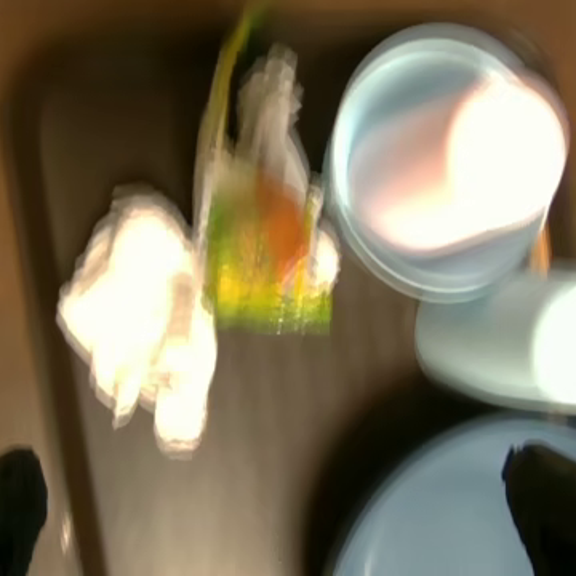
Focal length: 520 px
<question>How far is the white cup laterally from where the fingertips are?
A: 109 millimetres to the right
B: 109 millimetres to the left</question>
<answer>A</answer>
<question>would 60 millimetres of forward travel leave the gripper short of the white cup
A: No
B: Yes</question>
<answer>B</answer>
